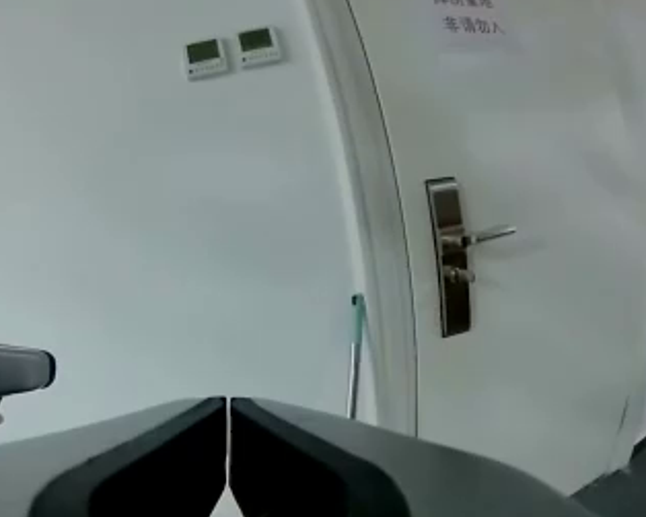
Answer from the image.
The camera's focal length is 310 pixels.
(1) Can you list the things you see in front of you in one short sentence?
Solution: I see a white wall with two small wall panels, a white door with a metal handle and a paper notice, a pole with a teal end, and my dark gripper.
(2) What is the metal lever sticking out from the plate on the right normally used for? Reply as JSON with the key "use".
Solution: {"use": "opening and closing a door"}
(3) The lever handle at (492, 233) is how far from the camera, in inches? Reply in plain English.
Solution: Along the camera's viewing axis, the lever handle at (492, 233) is 12.0in out.
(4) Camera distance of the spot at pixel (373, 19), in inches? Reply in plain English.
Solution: The depth of the spot at pixel (373, 19) is 9.7in.
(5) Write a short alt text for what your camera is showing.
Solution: A tilted view of a white door and wall, with dark gripper jaws at the bottom edge.
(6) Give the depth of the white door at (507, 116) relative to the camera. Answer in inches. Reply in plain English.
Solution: Along the camera's viewing axis, the white door at (507, 116) is 11.2in out.
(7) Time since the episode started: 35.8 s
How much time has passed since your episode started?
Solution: 35.8 seconds have passed since the episode started.
